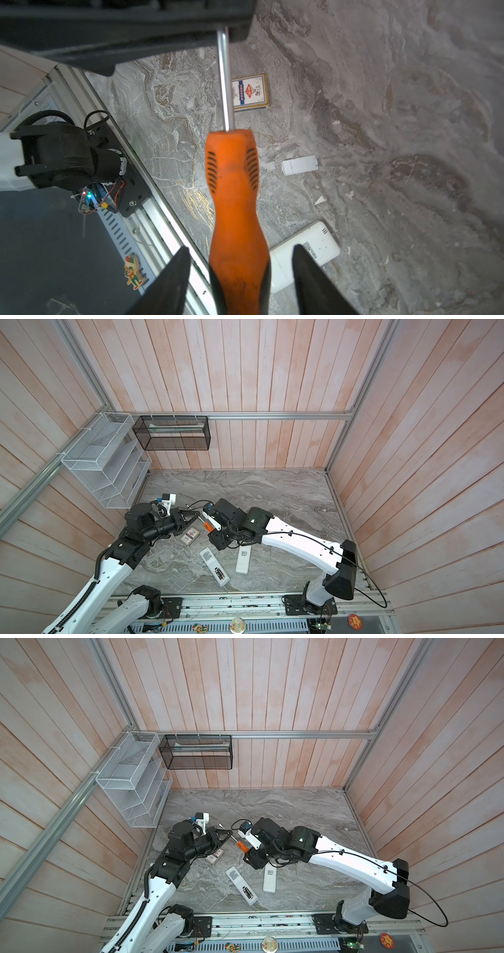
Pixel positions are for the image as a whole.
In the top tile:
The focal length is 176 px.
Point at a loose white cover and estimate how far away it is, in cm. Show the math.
Location: (300, 165)
Edges: (282, 169), (317, 162)
Span in pixels = sqrt((317 - 282)^2 + (169 - 162)^2) = 36 px
True span ≈ 6.2 cm
Distance from the camera = focal length * true span / span in pixels = 176 * 6.2 / 36 = 30.3 cm
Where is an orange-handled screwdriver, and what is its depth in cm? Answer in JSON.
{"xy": [234, 196], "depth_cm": 6.9}
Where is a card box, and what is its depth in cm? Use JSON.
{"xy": [250, 91], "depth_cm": 33.0}
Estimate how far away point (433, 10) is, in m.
0.31
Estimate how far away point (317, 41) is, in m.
0.34
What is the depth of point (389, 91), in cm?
30.6
